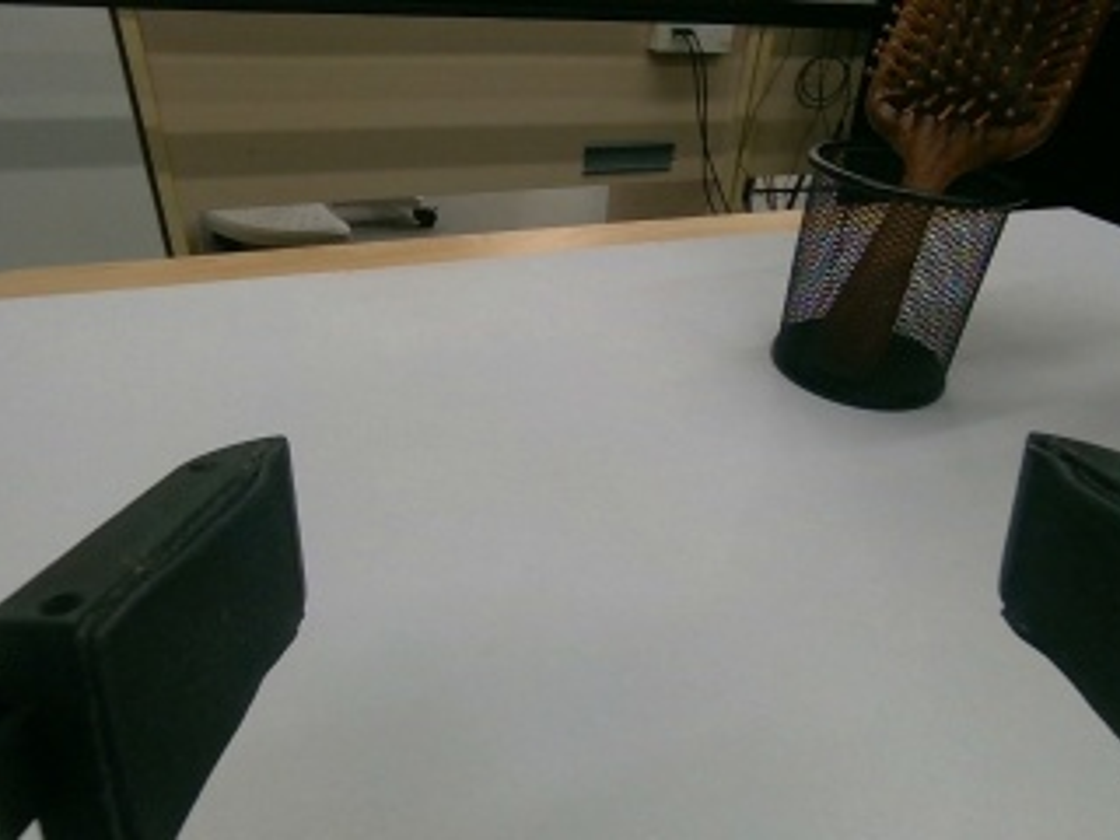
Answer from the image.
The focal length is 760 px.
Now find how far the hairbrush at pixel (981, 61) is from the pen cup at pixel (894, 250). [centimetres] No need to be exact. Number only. 9
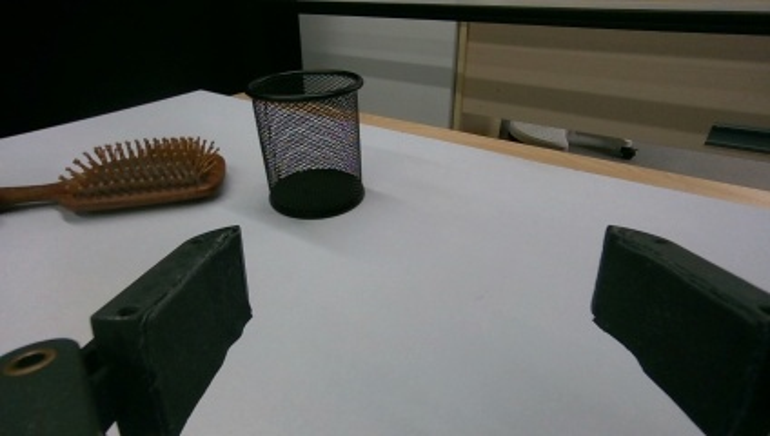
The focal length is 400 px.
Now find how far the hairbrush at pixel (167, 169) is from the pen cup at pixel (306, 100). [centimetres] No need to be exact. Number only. 17
